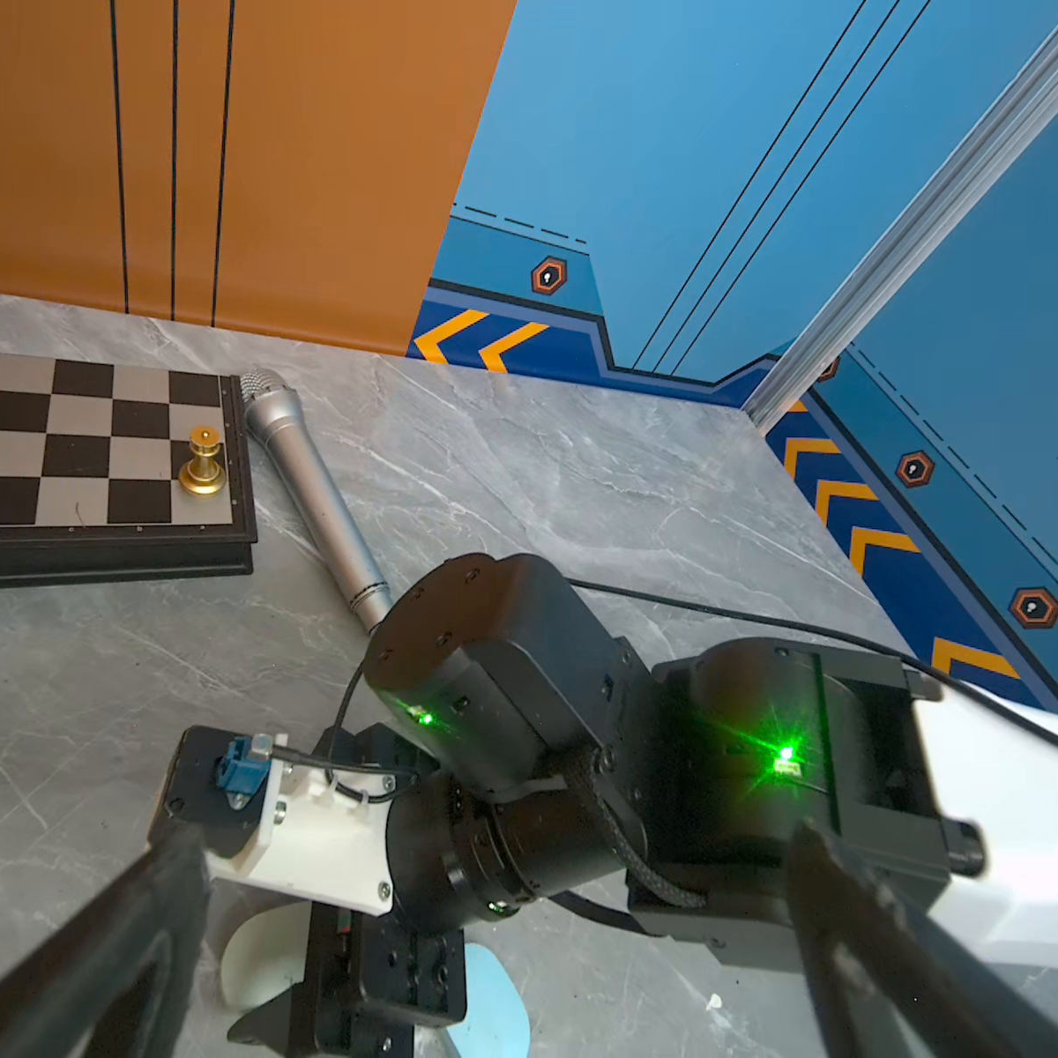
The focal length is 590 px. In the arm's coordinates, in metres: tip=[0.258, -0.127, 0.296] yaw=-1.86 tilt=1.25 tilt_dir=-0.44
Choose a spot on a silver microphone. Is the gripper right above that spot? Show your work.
Silver microphone: at (275, 420)
Where the gripper would land: (295, 1008)
Gap right in the image ≈ -0.081 m
Gap up in the image ≈ 0.353 m
Image right, in the arm's axes = (cos(yaw), sin(yaw)) = (cos(-1.86), sin(-1.86)) = (-0.285, -0.958)
Image up, in the arm's axes = (-sin(yaw), cos(yaw)) = (0.958, -0.285)
Move = gap right * image right + gap up * image up = -0.081 * (-0.285, -0.958) + 0.353 * (0.958, -0.285) = (0.361, -0.023) m
Target = tip + move = (0.258, -0.127) + (0.361, -0.023) = (0.619, -0.150) m
Distance to move = sqrt(0.361^2 + (-0.023)^2) = 0.362 m
Lined up (within 0.02 m)? 0.362 >= 0.02, so no
